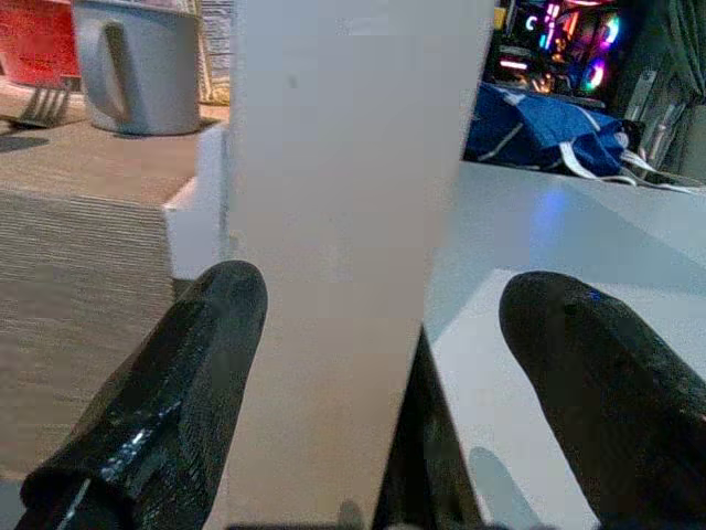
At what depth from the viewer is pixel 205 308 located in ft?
0.244

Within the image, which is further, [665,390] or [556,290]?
[556,290]

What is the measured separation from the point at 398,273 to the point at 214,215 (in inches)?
3.19

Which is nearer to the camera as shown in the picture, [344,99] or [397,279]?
[344,99]

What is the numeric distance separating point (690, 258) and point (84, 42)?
23.03 inches

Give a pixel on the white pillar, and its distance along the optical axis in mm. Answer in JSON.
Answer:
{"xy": [341, 221], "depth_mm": 182}

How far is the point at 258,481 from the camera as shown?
0.833 ft

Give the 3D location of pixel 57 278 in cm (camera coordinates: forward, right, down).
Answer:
(19.5, -13.1, 0.9)

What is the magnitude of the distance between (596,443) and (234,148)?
15.0cm

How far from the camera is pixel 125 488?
0.163 feet

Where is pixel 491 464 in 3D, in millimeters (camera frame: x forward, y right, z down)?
(176, 55, 82)

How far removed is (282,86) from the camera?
0.528 feet

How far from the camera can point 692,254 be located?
19.65 inches

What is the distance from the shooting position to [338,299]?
0.198 metres

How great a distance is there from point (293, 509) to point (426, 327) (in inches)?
5.32

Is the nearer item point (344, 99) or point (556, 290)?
point (556, 290)

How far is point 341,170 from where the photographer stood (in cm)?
17.3

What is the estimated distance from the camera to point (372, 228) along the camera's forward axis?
0.183 meters
